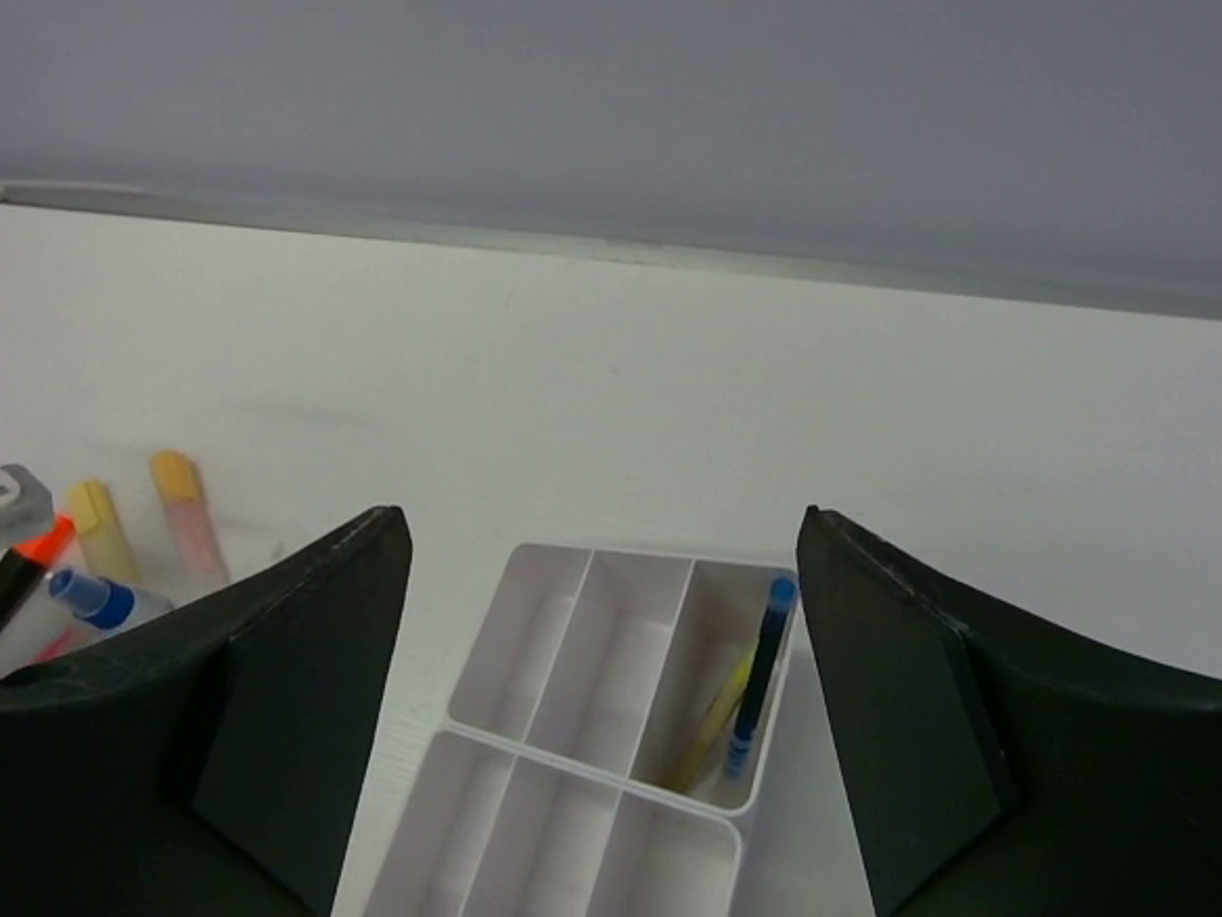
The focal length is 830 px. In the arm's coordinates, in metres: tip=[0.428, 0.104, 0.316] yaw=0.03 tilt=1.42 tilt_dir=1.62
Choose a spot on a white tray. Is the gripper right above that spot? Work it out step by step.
White tray: pixel (536, 813)
Spot straight below the gripper: (689, 773)
Offset right in the picture ~ -0.073 m
Offset up in the picture ~ -0.017 m
Picture right, in the arm's axes = (cos(yaw), sin(yaw)) = (cos(0.03), sin(0.03)) = (1.000, 0.030)
Picture up, in the arm's axes = (-sin(yaw), cos(yaw)) = (-0.030, 1.000)
Move = offset right * picture right + offset up * picture up = -0.073 * (1.000, 0.030) + (-0.017) * (-0.030, 1.000) = (-0.072, -0.019) m
Goal = tip + move = (0.428, 0.104) + (-0.072, -0.019) = (0.356, 0.085) m
Distance to move = sqrt((-0.072)**2 + (-0.019)**2) = 0.074 m
Lined up (within 0.02 m)? 0.074 >= 0.02, so no
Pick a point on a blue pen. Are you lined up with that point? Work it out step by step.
Blue pen: pixel (737, 769)
Spot straight below the gripper: (689, 773)
Offset right in the picture ~ 0.022 m
Offset up in the picture ~ 0.000 m
Picture right, in the arm's axes = (cos(yaw), sin(yaw)) = (cos(0.03), sin(0.03)) = (1.000, 0.030)
Picture up, in the arm's axes = (-sin(yaw), cos(yaw)) = (-0.030, 1.000)
Move = offset right * picture right + offset up * picture up = 0.022 * (1.000, 0.030) + 0.000 * (-0.030, 1.000) = (0.022, 0.001) m
Goal = tip + move = (0.428, 0.104) + (0.022, 0.001) = (0.450, 0.105) m
Distance to move = sqrt(0.022**2 + 0.001**2) = 0.022 m
Lined up (within 0.02 m)? 0.022 >= 0.02, so no
